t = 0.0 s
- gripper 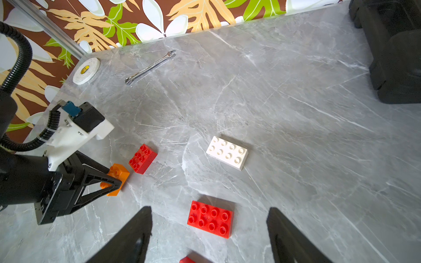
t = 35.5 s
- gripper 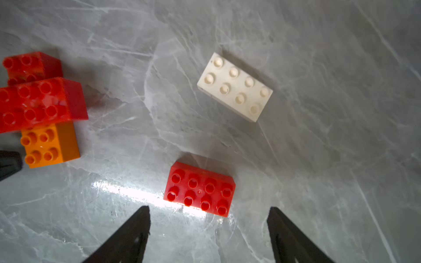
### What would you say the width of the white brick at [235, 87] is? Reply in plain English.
I'd put it at 33 mm.

